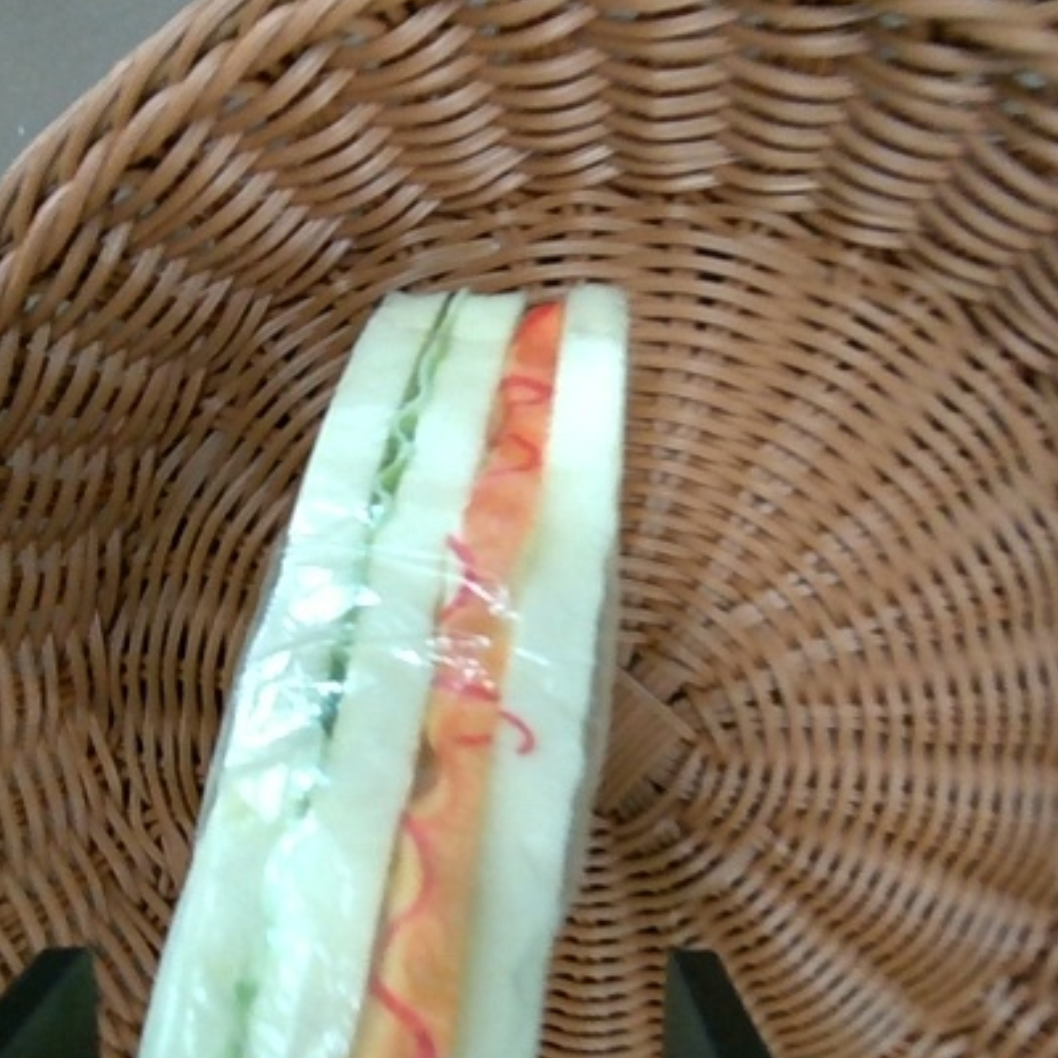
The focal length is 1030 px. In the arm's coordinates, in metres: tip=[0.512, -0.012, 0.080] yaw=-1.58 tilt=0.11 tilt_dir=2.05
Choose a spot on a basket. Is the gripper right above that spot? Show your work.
Basket: pixel (953, 763)
Spot straight below the gripper: (388, 971)
Offset right in the picture ≈ 0.110 m
Offset up in the picture ≈ 0.012 m
Picture right, in the arm's axes = (cos(yaw), sin(yaw)) = (cos(-1.58), sin(-1.58)) = (-0.009, -1.000)
Picture up, in the arm's axes = (-sin(yaw), cos(yaw)) = (1.000, -0.009)
Move = offset right × picture right + offset up × picture up = 0.110 × (-0.009, -1.000) + 0.012 × (1.000, -0.009) = (0.011, -0.110) m
Target = tip + move = (0.512, -0.012) + (0.011, -0.110) = (0.523, -0.122) m
Length of the move = √(0.011² + (-0.110)²) = 0.111 m
Lined up (within 0.02 m)? 0.111 ≥ 0.02, so no
